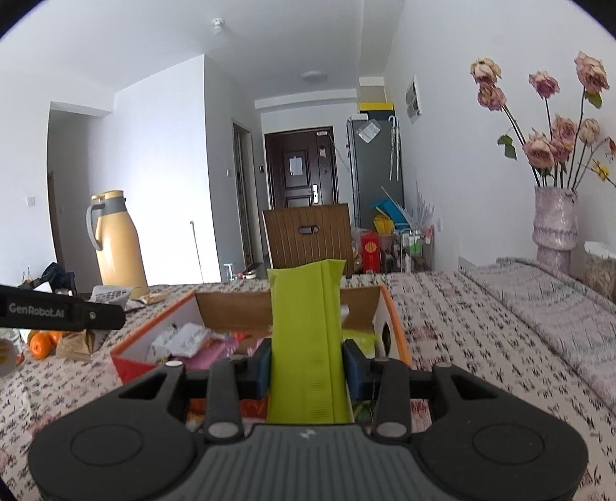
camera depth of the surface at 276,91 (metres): 3.71
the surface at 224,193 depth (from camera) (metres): 3.04
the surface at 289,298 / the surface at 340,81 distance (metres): 4.38
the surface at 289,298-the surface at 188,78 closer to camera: surface at 289,298
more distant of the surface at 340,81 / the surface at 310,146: surface at 310,146
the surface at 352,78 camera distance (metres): 3.32
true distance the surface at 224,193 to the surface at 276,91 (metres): 2.08
